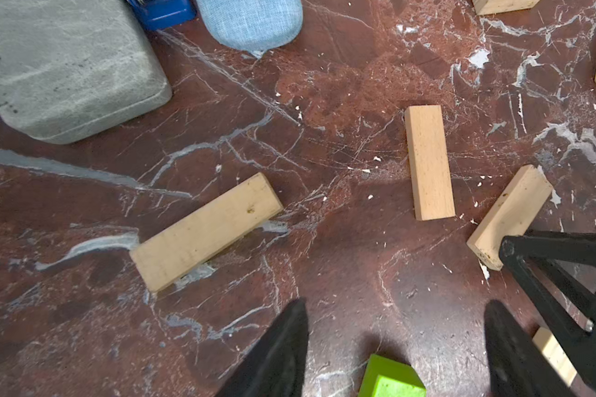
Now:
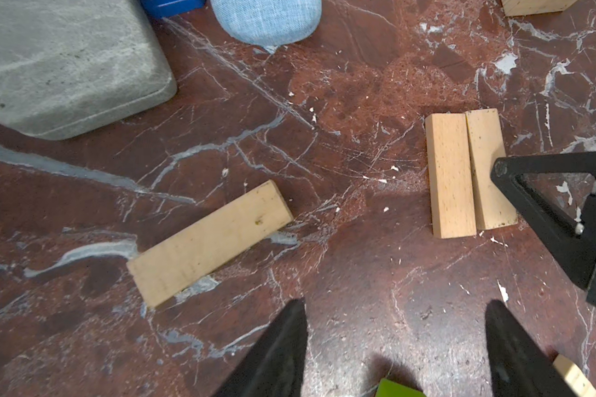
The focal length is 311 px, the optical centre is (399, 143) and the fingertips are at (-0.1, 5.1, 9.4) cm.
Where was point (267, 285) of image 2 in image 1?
[261, 271]
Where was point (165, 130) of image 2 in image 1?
[162, 132]
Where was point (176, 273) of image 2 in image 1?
[175, 260]
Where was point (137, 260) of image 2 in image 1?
[139, 249]
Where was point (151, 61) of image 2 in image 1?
[148, 68]
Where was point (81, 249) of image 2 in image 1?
[87, 243]
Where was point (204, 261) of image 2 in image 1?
[200, 248]
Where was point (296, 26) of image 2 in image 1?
[279, 31]
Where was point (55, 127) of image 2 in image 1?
[62, 130]
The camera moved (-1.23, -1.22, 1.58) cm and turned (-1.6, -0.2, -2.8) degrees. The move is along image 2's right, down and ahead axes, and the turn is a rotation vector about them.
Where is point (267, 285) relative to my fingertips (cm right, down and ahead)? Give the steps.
Match in image 1: (261, 271)
Lens distortion: small
With the camera's turn undone = (261, 271) rotated by (1.6, 0.2, 2.8) degrees = (258, 254)
Disparity in y = 254 - 285 = -31 px
Pixels from centre = 254 - 143 = 111 px
Depth = (focal length * move down - pixels from centre * move ahead) / disparity = (311 * (-1.22) - 111 * 1.58) / (-31) = (-379.42 - 175.38) / (-31) = -554.8 / (-31) = 17.9 cm
Right of the camera ≈ -7.6 cm
Down from the camera ≈ 7.7 cm
Offset = (right, down, depth) - fingertips = (-7.6, 7.7, 17.9) - (-0.1, 5.1, 9.4) = (-7.5, 2.6, 8.5) cm
Between the fingers? no
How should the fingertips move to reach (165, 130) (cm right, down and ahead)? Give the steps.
Match in image 1: (162, 132)
Lens distortion: small
With the camera's turn undone = (162, 132) rotated by (1.6, 0.2, 2.8) degrees = (164, 112)
Disparity in y = 112 - 130 = -18 px
Pixels from centre = 112 - 143 = -31 px
Depth = (focal length * move down - pixels from centre * move ahead) / disparity = (311 * (-1.22) - (-31) * 1.58) / (-18) = (-379.42 - (-48.98)) / (-18) = -330.44 / (-18) = 18.4 cm
Right of the camera = (x - centre x) * depth / focal length = (165 - 399) * 18.4 / 311 = -13.8 cm
Down from the camera = (y - centre y) * depth / focal length = (130 - 143) * 18.4 / 311 = -0.8 cm
Offset = (right, down, depth) - fingertips = (-13.8, -0.8, 18.4) - (-0.1, 5.1, 9.4) = (-13.7, -5.9, 9.0) cm
Between the fingers? no
